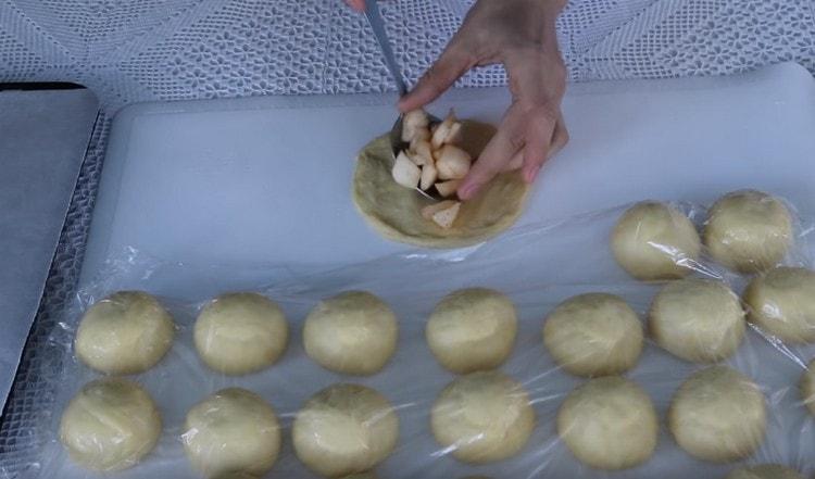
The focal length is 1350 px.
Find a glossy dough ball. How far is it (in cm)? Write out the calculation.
Position in the image: (483, 417)
Edges: (430, 421), (534, 413)
Size in pixels = sqrt((534 - 430)^2 + (421 - 413)^2) = 104 px
Physical size ≈ 5.8 cm
Depth = focal length * physical size / size in pixels = 1350 * 5.8 / 104 = 75.3 cm
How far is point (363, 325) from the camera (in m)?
0.793
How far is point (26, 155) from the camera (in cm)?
91.9
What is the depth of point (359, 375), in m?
0.802
